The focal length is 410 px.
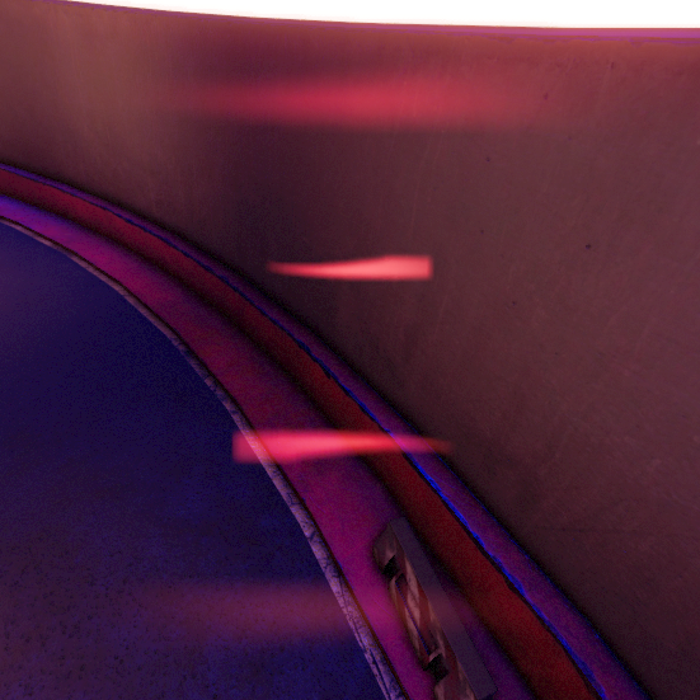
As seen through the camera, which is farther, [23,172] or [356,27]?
[23,172]

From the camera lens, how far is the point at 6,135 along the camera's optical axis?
17.9m

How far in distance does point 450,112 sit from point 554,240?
8.08ft

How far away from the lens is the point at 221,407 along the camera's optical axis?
985cm

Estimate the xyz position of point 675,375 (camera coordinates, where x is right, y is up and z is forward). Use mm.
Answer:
(3279, -253, 4133)

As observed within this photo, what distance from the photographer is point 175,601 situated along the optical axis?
632 centimetres

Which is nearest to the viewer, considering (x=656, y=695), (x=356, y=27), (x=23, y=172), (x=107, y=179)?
(x=656, y=695)

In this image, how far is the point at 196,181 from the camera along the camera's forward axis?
1255cm

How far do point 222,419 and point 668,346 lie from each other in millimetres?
8377

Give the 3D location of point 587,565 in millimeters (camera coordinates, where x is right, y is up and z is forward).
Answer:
(3120, -2835, 5412)

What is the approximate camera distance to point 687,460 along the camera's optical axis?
4186 millimetres

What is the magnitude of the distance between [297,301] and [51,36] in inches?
549

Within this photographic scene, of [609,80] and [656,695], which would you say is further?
[656,695]

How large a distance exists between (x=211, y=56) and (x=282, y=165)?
12.1 ft

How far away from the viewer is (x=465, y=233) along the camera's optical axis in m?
6.06

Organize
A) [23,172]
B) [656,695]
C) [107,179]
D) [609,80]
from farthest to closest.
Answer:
[23,172], [107,179], [656,695], [609,80]

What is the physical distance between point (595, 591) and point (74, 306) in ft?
47.3

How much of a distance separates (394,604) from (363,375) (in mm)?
4356

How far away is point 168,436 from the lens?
350 inches

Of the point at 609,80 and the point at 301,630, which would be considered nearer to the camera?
the point at 609,80

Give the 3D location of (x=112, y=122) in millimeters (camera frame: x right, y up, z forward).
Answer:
(-8502, 8141, 14351)

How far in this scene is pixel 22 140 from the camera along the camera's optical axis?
1759 centimetres

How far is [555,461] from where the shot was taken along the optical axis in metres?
5.52
